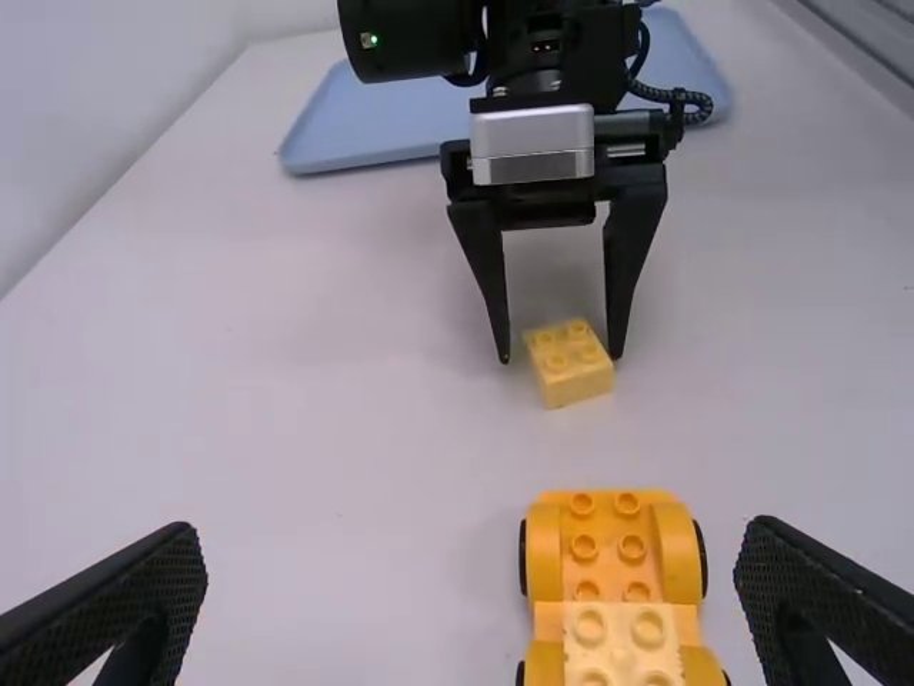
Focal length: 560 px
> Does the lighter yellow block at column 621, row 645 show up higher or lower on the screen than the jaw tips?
Lower.
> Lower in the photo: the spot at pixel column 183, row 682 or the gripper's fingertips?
The spot at pixel column 183, row 682.
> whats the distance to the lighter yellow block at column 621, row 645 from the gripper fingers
87 mm.
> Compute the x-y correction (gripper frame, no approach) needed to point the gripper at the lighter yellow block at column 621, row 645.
Right: 42 mm, down: 69 mm.
